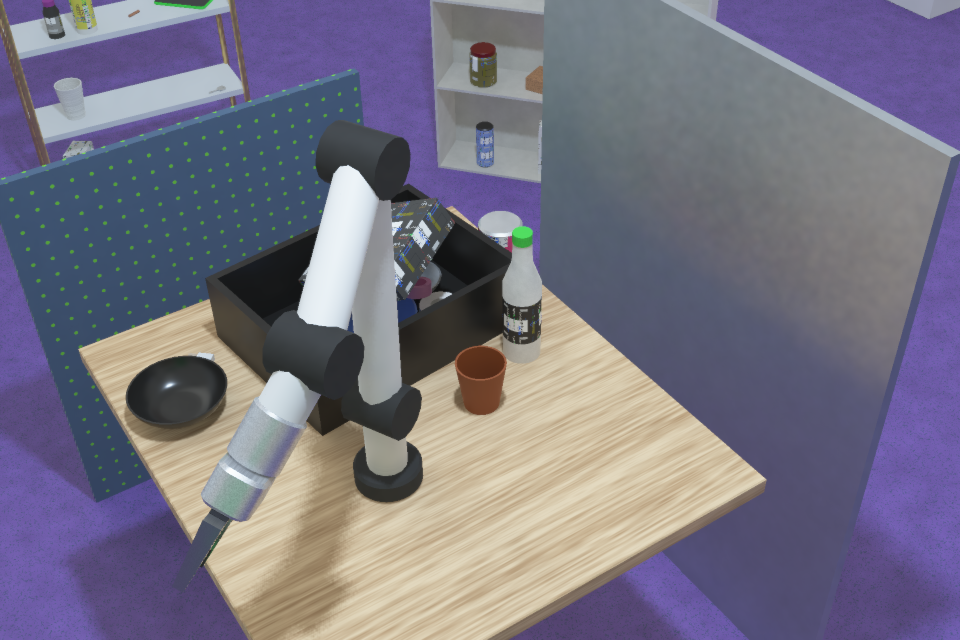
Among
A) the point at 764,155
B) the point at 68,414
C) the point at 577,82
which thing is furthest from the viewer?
the point at 68,414

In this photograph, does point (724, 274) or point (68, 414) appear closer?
point (724, 274)

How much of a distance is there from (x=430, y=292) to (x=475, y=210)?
5.089 ft

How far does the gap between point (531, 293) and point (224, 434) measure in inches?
19.68

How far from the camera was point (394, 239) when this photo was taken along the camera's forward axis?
69.82 inches

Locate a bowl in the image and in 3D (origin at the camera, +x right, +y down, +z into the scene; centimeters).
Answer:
(176, 392), at (-46.5, 11.1, 179.0)

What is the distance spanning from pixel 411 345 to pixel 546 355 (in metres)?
0.229

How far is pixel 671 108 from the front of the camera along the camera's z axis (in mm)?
1855

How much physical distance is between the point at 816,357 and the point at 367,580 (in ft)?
2.502

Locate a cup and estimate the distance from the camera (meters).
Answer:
(481, 368), 1.762 meters

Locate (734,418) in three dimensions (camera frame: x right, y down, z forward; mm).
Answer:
(441, 171, 2025)

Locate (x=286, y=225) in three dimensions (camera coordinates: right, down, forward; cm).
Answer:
(-40.4, -19.7, 244.0)

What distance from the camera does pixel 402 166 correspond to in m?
1.328

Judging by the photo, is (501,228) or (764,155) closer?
(764,155)

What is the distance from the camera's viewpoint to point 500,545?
1.556 metres

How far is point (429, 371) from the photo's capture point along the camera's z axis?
5.945ft

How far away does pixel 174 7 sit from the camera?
324.9 cm

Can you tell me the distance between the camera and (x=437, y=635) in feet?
4.756

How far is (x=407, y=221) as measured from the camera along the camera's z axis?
1792 millimetres
